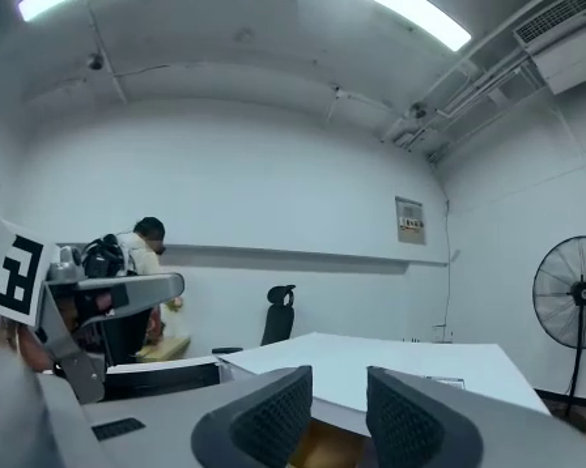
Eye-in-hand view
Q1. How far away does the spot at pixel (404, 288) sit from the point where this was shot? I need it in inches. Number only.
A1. 79.9

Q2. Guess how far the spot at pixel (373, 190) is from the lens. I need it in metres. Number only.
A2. 2.131

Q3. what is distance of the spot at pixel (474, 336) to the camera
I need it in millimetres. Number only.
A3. 1517

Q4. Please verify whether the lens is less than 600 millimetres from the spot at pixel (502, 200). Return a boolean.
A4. False

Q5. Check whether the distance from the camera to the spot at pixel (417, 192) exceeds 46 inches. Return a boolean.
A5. True

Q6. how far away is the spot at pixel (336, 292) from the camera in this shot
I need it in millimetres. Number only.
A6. 1877

